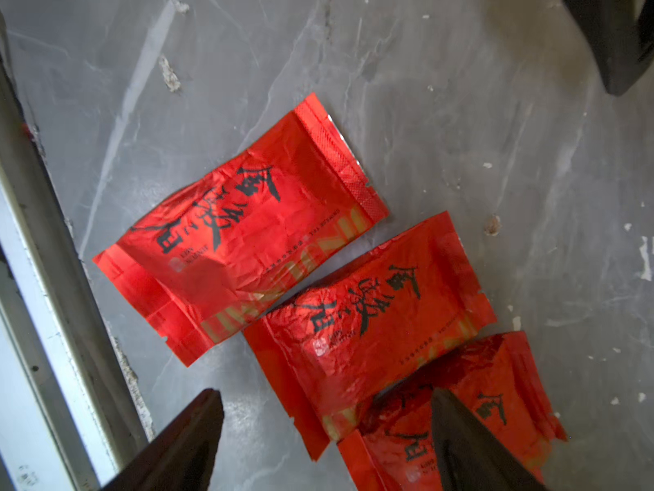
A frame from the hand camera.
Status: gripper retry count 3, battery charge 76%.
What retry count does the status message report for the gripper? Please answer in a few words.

3

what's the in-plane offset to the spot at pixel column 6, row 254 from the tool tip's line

5.3 inches left, 1.3 inches up

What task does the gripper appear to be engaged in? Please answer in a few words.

Picking up small red packets

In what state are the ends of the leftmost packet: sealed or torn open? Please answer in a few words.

Sealed

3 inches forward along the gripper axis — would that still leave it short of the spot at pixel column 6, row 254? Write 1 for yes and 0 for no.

0

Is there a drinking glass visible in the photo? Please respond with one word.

No

